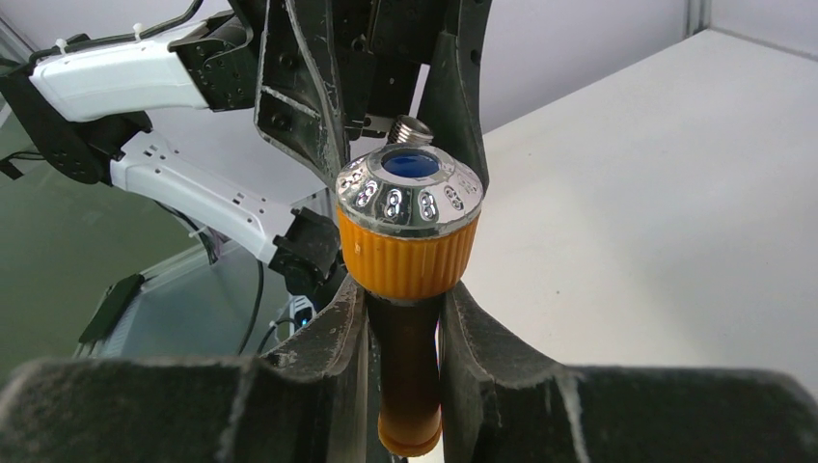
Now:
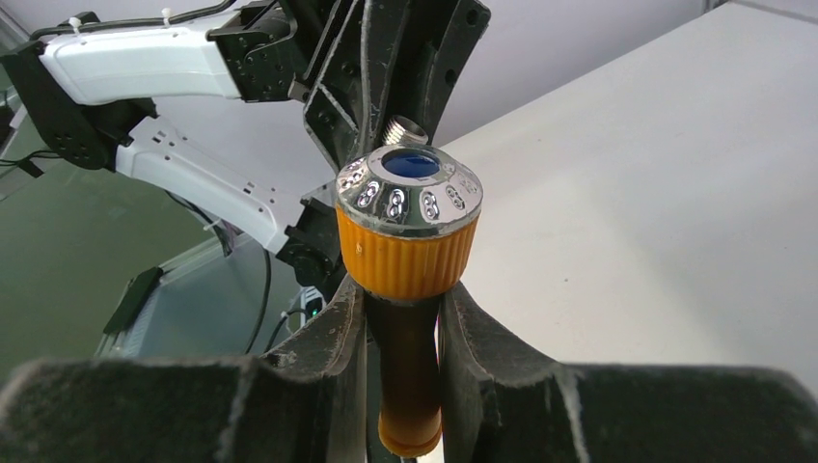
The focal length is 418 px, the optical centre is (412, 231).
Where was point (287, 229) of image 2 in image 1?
[276, 239]
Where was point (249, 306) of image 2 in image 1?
[235, 315]
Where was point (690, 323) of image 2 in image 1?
[677, 334]
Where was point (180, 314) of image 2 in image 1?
[163, 323]
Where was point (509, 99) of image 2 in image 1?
[498, 114]
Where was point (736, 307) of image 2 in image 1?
[720, 318]
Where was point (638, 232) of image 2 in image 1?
[625, 246]
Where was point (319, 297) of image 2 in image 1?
[309, 307]
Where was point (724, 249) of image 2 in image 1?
[708, 263]
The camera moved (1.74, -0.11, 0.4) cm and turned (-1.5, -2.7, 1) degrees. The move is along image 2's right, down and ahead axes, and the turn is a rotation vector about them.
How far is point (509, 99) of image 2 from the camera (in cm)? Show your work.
Same point in image 1: (498, 114)
Lens distortion: small
Corrected for the turn = (498, 114) rotated by (1.5, 2.7, -1) degrees = (517, 99)
Shift in x = 517 - 509 = 8 px, too small to triangulate
Depth ≈ 79.7 cm
